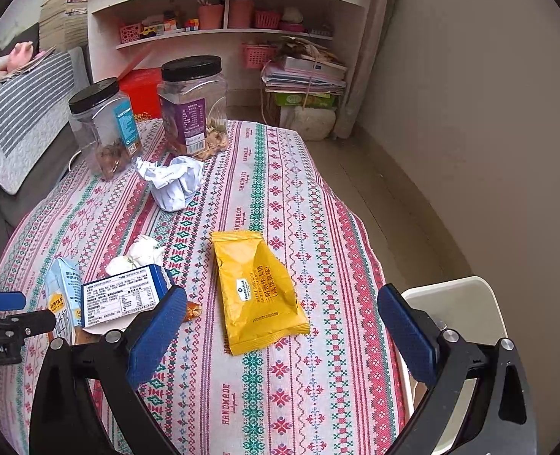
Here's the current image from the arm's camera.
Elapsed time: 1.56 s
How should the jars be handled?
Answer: Grip the sides firmly and keep upright.
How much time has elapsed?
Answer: 1.56 seconds
How far into the scene is the white bin seen at 470,305, counting from the camera? Round it. Spell it out.
Answer: eleven inches
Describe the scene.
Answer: A table with a patterned cloth holds several packages, crumpled white paper and two clear jars with black lids. A pale bin stands beside the table, and shelves with assorted items are in the background. Black gripper parts show along the bottom of the view.
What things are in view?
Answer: There are two jars, a yellow packet, crumpled paper, a blue and white box, a patterned tablecloth, a pale bin and shelves.
How far is the yellow snack bag seen at 257,285 from me, looking through this camera? Round it. Spell it out.
Answer: nine inches
